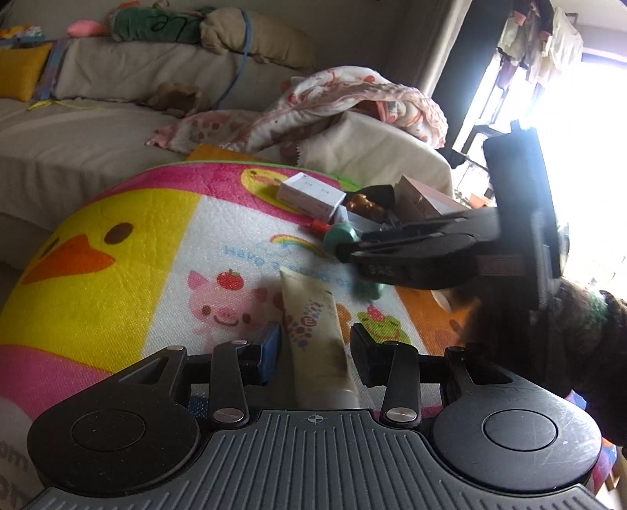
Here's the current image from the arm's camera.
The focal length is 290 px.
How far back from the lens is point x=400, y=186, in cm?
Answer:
It's 42.2 centimeters away.
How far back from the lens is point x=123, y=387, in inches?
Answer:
It's about 2.4 inches away.
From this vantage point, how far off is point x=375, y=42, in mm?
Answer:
About 975 millimeters from the camera.
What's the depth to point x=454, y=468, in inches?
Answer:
Maybe 1.6 inches.
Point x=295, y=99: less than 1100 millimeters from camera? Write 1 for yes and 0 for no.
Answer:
1
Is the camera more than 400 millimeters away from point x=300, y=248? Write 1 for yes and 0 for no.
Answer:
0
